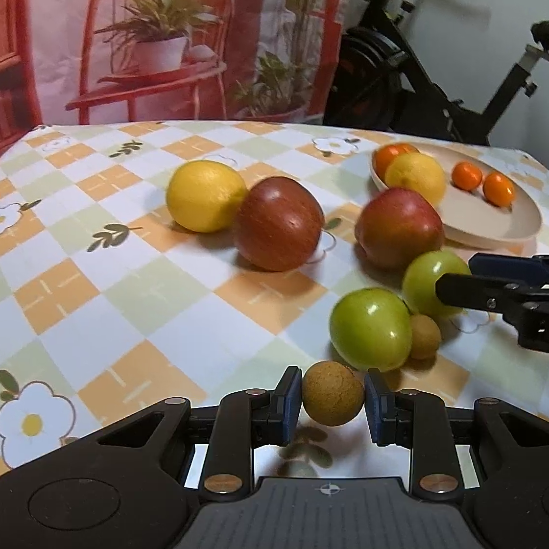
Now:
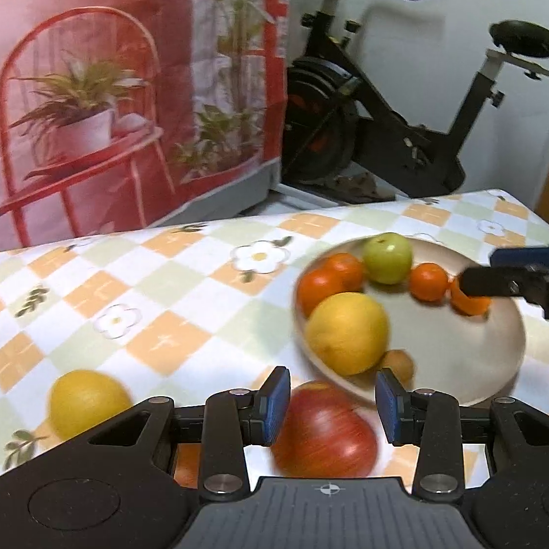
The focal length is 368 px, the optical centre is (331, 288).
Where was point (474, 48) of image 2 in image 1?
[514, 43]
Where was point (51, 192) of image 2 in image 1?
[119, 99]
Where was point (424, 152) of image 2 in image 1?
[457, 128]
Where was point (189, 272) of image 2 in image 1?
[277, 145]
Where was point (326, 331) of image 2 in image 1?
[404, 168]
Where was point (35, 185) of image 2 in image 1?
[107, 90]
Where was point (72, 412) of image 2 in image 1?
[200, 180]
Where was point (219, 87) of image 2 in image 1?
[282, 39]
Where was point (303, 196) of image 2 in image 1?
hidden
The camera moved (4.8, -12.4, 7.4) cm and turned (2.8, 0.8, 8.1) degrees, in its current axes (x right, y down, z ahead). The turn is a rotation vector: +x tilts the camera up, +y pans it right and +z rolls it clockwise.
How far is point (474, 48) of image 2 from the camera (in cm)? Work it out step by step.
Same point in image 1: (514, 43)
Lens distortion: too large to triangulate
Depth by eye ≈ 104.5 cm
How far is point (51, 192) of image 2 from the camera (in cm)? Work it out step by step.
Same point in image 1: (119, 99)
Lens distortion: too large to triangulate
Depth by eye ≈ 59.8 cm
